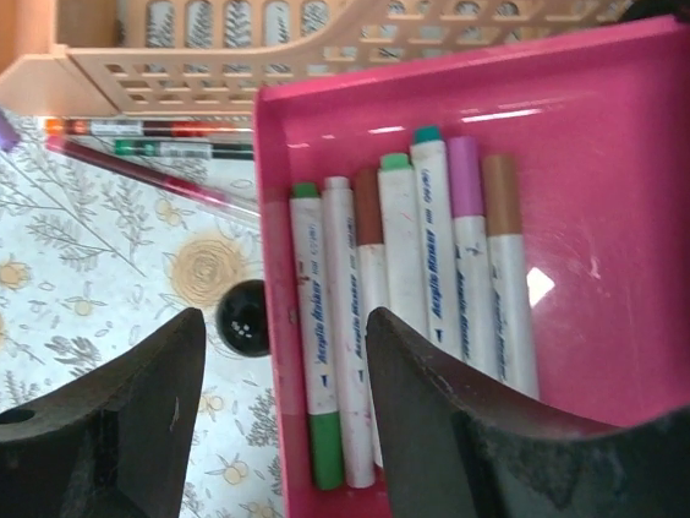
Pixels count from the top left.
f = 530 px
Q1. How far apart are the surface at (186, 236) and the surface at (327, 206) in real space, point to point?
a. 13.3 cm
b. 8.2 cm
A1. a

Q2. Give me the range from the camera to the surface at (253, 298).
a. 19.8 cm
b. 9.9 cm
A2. a

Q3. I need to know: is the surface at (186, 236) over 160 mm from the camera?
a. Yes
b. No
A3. a

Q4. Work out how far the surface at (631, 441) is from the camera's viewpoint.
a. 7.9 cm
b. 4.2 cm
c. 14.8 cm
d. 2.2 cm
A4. b

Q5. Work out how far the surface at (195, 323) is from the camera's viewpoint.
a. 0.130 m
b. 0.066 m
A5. a

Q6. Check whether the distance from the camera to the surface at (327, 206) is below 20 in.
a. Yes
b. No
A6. a

